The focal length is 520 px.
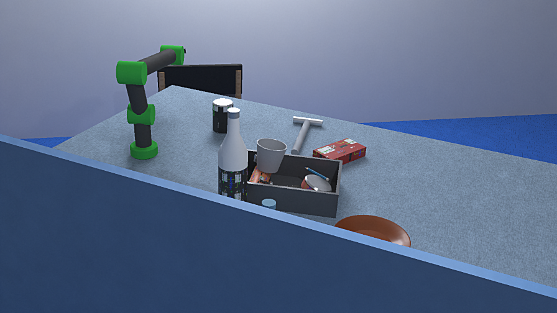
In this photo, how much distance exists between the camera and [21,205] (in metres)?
0.93

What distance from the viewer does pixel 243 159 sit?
129.2 cm

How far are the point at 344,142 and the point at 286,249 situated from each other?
1055 mm

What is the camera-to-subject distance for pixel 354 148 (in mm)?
1709

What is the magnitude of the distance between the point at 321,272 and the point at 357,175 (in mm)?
925

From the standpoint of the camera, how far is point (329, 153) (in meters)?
1.67

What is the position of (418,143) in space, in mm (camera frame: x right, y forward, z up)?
(502, 1852, 48)

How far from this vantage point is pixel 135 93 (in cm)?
150.8

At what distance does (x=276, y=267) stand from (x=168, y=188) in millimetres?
197

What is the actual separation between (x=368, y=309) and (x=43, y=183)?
573mm

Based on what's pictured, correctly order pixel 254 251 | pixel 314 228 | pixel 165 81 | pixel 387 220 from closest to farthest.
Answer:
1. pixel 314 228
2. pixel 254 251
3. pixel 387 220
4. pixel 165 81

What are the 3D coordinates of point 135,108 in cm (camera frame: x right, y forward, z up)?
(-43.3, 155.6, 14.4)

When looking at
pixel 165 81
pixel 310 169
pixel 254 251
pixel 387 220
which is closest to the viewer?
pixel 254 251

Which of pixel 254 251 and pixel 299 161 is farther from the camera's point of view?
pixel 299 161

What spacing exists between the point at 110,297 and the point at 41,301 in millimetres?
201

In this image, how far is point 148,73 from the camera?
1.54 metres

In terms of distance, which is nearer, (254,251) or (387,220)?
(254,251)

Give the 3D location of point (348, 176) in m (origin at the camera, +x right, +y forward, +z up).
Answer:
(0.218, 1.607, -0.063)

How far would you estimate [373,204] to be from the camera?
1.47m

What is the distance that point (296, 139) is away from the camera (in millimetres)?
1776

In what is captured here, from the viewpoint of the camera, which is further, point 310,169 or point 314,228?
point 310,169

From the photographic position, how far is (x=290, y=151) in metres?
1.74

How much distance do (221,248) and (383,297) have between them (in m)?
0.25
